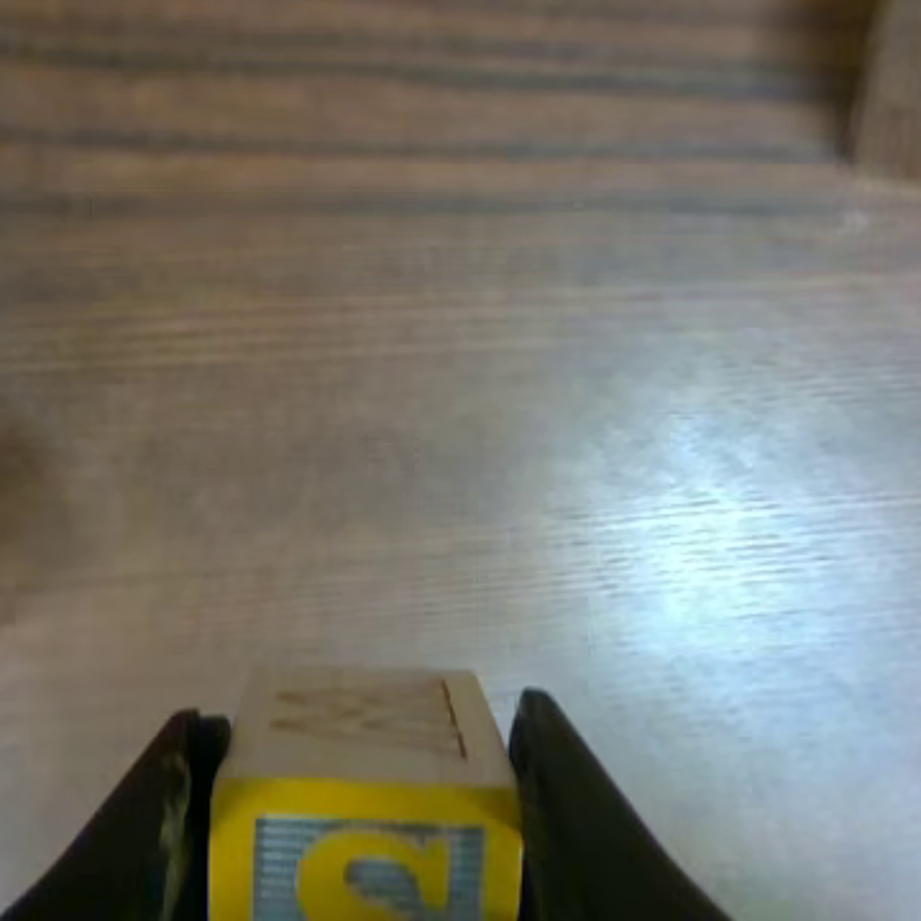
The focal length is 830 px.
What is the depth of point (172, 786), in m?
0.074
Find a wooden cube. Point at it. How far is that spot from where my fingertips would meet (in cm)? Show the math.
Where the fingertips would meet: at (336, 755), depth ≈ 9.5 cm
Wooden cube: at (369, 791), depth ≈ 7.5 cm
Ahead = object depth − fingertip depth = 7.5 − 9.5 = -2.0 cm
Right of the fingertips ≈ 0.3 cm
Down from the fingertips ≈ -0.4 cm
Straight-line distance = √(ahead² + right² + down²) = √((-2.0)² + 0.3² + (-0.4)²) = 2.1 cm
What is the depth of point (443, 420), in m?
0.158
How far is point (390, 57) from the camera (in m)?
0.130
